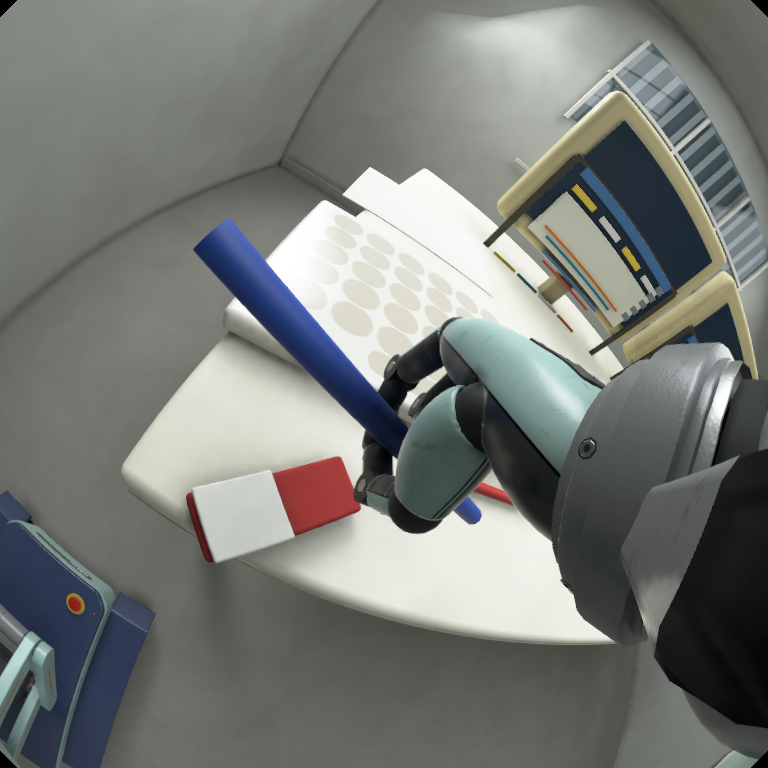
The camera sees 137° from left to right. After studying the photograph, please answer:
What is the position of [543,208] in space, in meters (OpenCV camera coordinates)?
(0.438, -0.482, 0.713)

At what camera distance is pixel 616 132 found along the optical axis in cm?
48.1

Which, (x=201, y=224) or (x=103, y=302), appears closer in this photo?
(x=103, y=302)

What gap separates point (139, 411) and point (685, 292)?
1.788 m

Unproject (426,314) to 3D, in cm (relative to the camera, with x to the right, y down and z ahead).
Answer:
(5.7, -9.3, 41.9)

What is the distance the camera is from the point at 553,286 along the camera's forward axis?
2.910ft

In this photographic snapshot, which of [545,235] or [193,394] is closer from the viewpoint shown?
[193,394]

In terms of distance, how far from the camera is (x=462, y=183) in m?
1.756

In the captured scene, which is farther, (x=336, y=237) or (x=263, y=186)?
(x=263, y=186)

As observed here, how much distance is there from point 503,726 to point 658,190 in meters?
2.111

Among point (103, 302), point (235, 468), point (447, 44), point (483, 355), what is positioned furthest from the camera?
point (447, 44)

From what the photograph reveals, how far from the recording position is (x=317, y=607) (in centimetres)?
79.6

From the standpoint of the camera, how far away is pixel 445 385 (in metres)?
0.159

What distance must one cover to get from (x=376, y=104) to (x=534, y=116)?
984 mm

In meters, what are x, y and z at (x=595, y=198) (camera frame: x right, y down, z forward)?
(0.575, -0.504, 0.634)

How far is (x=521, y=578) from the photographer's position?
321mm

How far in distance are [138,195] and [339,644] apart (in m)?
1.884

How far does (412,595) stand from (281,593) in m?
0.747

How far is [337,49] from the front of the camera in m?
1.194

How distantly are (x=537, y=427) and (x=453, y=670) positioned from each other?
4.522 feet

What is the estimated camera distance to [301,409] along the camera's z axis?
0.283m

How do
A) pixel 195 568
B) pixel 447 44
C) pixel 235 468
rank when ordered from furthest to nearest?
pixel 447 44
pixel 195 568
pixel 235 468

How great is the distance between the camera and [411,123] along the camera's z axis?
1543 mm
